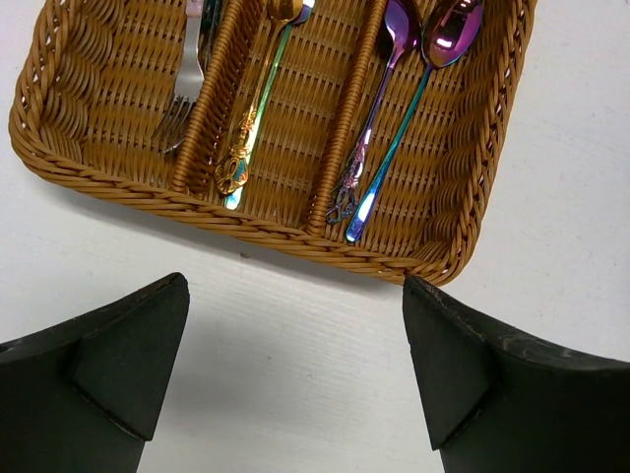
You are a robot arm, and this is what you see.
Question: Forward gap along the gripper's pointing direction between gripper tips and the tray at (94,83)? Answer in cm. Format: JSON
Answer: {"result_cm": 17.3}

Question: Looking down the gripper's axis, how far ahead of the tips is the silver fork at (189,81)? Answer in cm. Format: JSON
Answer: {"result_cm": 18.3}

Question: Which way, and how far, should the hand shift sideways to be centered on the silver fork at (189,81)? Answer in cm. Format: JSON Count left as positive.
Answer: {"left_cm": 8.1}

Question: Is the tray on the gripper's right or left side? Format: JSON
Answer: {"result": "left"}

